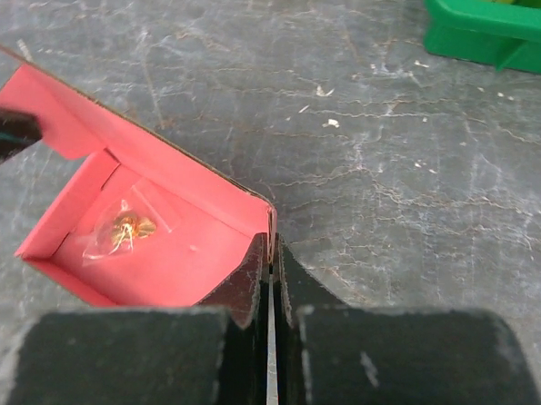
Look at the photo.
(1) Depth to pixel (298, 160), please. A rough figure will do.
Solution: Close to 25 centimeters.
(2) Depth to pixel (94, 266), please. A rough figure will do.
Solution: Close to 23 centimeters.
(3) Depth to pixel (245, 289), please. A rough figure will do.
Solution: Close to 9 centimeters.
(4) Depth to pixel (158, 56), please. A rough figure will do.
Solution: Close to 27 centimeters.
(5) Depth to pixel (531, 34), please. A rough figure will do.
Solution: Close to 19 centimeters.
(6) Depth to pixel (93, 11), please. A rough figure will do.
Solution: Close to 28 centimeters.
